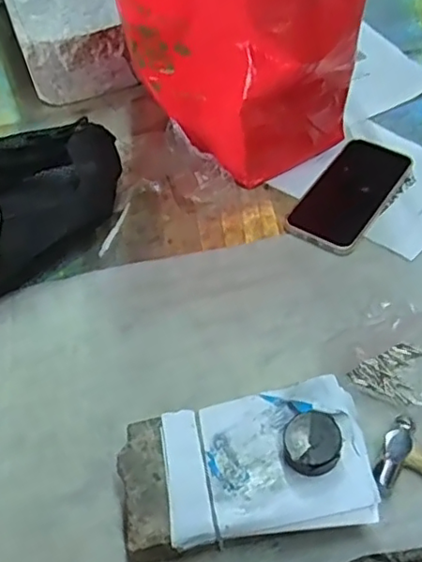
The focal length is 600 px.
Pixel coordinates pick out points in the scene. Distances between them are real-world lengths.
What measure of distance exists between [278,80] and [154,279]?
0.207m

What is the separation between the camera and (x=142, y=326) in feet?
1.734

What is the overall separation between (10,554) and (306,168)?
441 mm

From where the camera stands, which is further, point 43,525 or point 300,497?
point 43,525

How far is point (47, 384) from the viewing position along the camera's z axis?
0.502 meters

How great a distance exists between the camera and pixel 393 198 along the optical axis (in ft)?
1.937

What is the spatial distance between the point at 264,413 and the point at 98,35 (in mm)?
459

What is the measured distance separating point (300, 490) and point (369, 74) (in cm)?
50.3

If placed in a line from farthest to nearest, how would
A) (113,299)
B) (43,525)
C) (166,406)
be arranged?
(113,299), (166,406), (43,525)

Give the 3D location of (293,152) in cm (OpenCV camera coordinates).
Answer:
(8.4, -13.0, 61.6)

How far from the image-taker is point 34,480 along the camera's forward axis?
0.455 meters

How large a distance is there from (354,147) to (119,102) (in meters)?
0.281

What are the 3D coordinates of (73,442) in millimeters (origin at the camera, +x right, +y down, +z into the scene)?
(-106, 125, 472)

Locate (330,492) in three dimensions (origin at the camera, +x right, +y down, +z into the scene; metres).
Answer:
(0.079, 0.140, 0.389)

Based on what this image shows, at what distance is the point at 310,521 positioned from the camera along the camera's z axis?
383 mm

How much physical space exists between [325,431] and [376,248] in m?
0.229

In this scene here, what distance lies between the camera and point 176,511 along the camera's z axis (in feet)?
1.279

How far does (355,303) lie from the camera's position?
1.704ft

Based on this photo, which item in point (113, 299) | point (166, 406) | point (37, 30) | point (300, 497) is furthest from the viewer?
point (37, 30)

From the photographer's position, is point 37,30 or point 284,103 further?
point 37,30

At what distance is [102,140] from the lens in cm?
61.3

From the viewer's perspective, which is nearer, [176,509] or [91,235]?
[176,509]

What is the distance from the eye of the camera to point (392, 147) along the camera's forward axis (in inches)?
24.81
